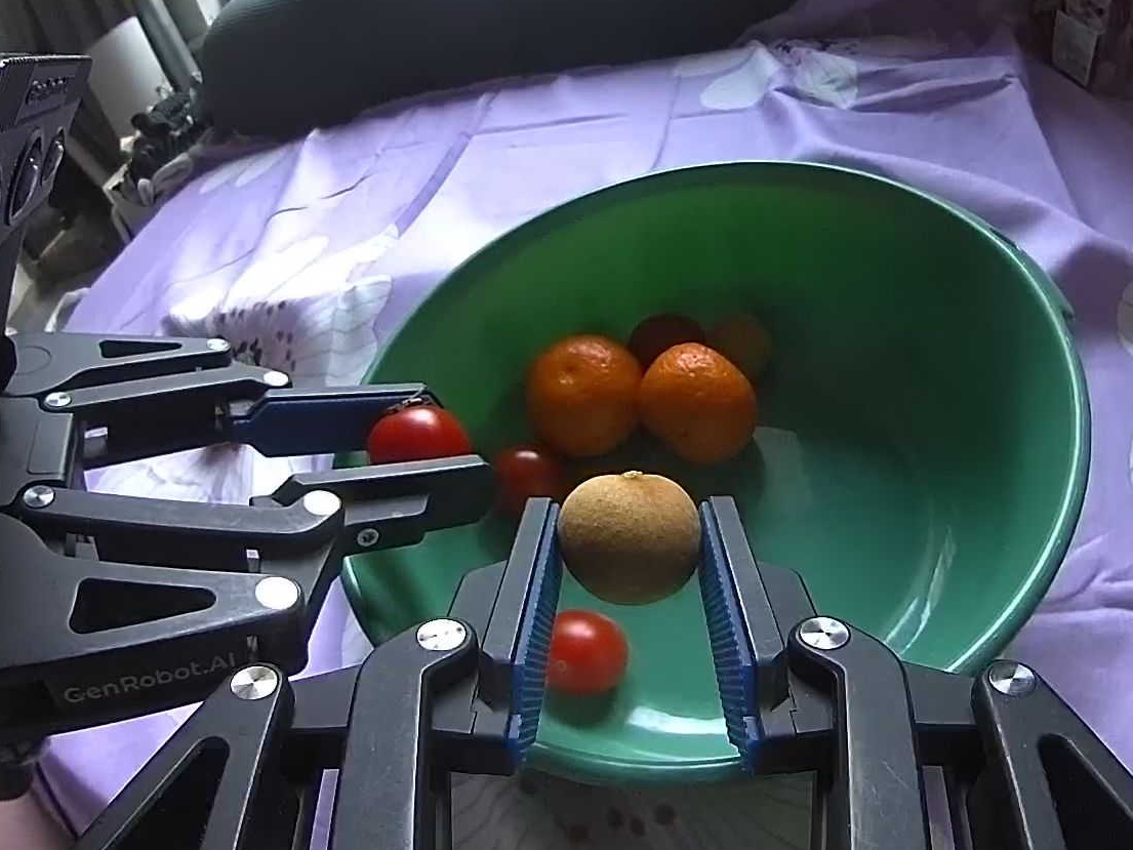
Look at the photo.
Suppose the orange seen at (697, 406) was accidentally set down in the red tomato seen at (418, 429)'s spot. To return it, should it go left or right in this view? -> Right.
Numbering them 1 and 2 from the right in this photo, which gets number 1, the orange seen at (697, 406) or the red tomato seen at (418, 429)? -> The orange.
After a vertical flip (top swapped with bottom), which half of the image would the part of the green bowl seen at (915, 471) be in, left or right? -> Right.
